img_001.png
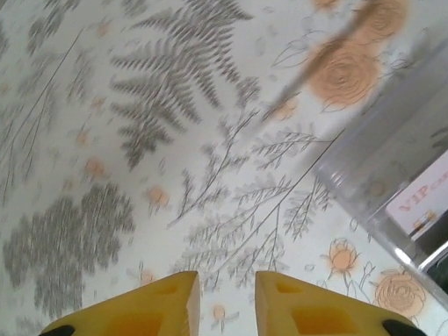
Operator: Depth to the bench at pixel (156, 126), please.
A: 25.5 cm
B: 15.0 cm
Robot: A
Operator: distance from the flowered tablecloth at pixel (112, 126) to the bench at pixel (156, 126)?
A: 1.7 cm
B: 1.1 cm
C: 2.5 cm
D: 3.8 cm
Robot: D
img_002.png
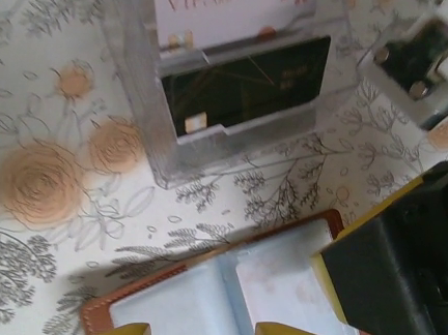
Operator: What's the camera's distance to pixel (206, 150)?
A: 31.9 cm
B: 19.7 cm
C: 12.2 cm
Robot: B
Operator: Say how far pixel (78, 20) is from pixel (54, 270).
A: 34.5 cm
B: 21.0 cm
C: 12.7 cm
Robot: C
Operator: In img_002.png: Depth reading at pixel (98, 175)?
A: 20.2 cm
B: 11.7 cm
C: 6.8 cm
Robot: A
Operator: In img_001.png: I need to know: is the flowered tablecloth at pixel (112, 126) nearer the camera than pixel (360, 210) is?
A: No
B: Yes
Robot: A
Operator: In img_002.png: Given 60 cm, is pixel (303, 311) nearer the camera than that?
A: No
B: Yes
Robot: B
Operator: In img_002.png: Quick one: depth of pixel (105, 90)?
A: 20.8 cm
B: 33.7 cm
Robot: A
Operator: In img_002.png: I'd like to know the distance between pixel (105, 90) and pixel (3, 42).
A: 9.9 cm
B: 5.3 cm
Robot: B
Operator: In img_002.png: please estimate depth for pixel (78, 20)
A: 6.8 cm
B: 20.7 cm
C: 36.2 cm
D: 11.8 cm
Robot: B
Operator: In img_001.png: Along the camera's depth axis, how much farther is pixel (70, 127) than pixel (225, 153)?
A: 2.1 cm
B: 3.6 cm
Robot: B
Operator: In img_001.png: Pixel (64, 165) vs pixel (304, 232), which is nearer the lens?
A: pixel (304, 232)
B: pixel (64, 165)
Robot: A
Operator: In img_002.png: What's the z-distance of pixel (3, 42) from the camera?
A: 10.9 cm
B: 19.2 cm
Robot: B
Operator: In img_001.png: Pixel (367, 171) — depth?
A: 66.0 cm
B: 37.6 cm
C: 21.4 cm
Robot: C
